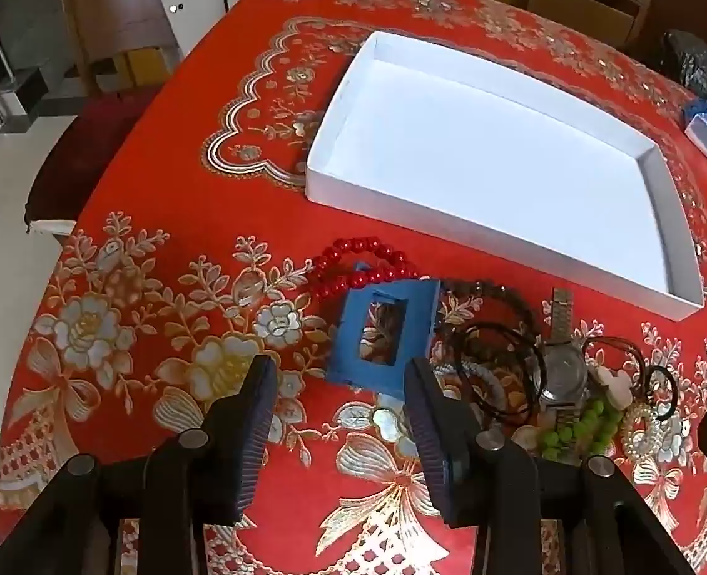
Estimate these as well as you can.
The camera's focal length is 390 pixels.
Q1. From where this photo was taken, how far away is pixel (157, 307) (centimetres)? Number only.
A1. 21.0

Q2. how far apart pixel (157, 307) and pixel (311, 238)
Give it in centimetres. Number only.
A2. 10.5

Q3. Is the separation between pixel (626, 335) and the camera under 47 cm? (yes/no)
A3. Yes.

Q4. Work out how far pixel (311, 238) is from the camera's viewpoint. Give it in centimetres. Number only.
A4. 24.2

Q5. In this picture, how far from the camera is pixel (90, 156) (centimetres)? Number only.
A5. 64.9

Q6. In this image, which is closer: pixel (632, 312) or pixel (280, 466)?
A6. pixel (280, 466)

